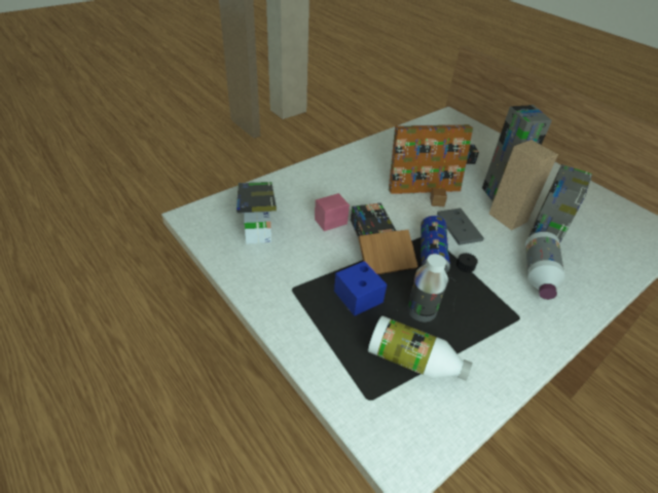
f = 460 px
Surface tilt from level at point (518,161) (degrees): 90°
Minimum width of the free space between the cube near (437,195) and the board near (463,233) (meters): 0.019 metres
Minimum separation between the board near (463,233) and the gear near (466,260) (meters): 0.041 metres
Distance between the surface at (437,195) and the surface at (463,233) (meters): 0.113 metres
